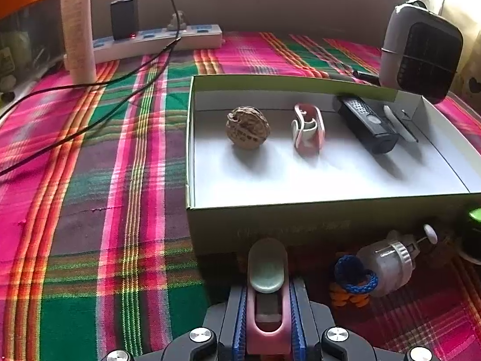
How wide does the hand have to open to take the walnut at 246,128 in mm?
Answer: Around 29mm
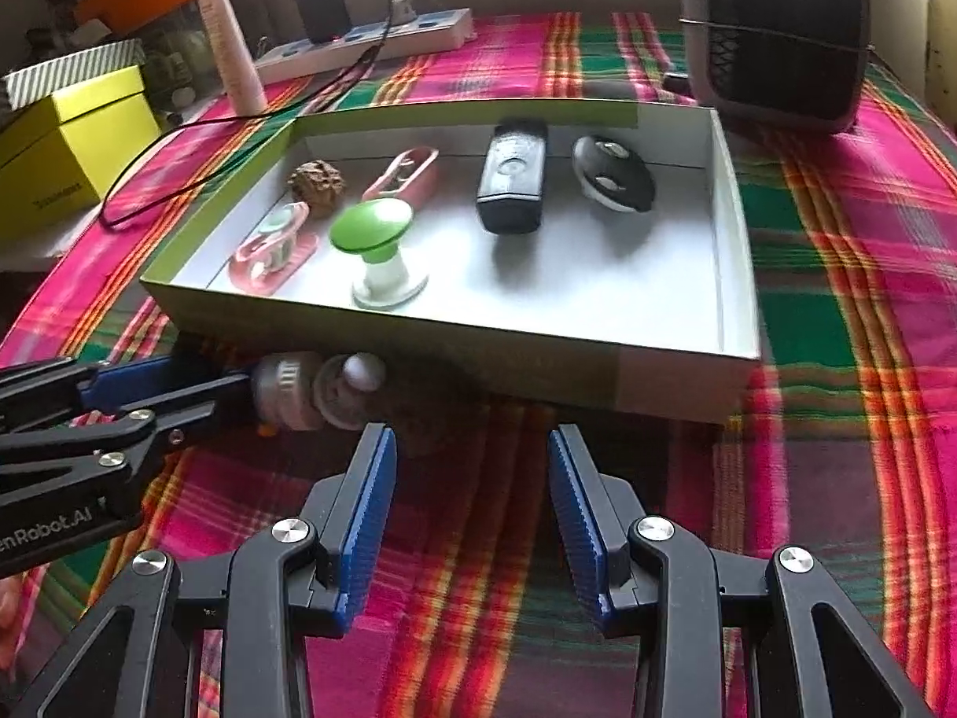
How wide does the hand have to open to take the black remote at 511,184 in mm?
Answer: Around 27mm
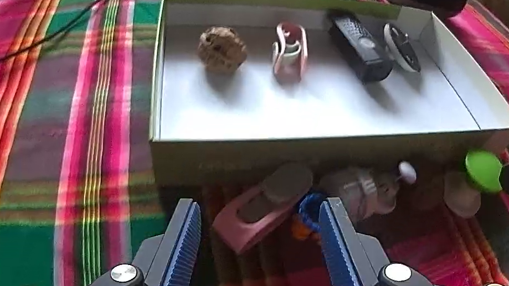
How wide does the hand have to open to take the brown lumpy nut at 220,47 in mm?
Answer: Around 31mm
